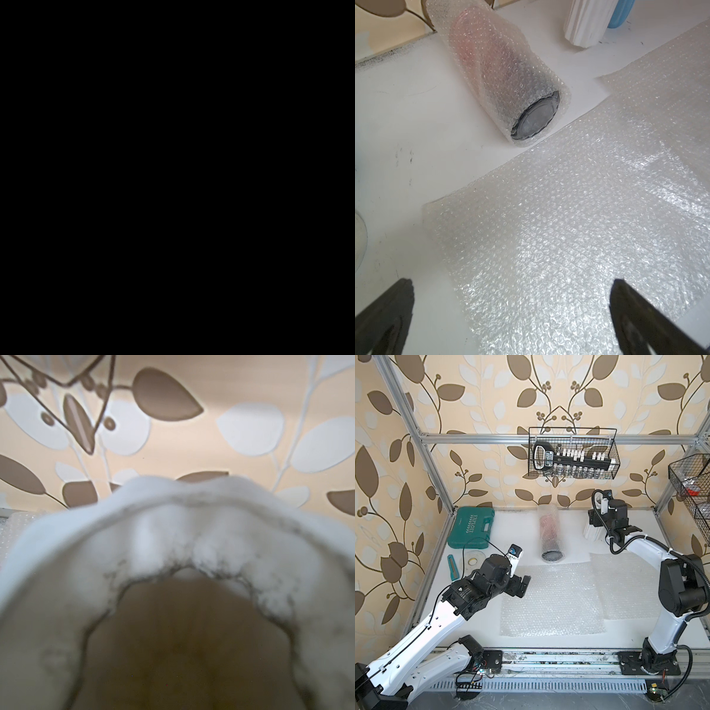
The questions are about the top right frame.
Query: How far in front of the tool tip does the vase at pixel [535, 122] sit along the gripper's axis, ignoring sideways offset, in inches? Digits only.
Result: 10
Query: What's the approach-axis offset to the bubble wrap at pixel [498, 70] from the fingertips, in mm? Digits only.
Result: 270
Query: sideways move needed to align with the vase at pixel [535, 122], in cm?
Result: 4 right
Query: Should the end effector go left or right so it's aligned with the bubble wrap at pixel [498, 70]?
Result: left
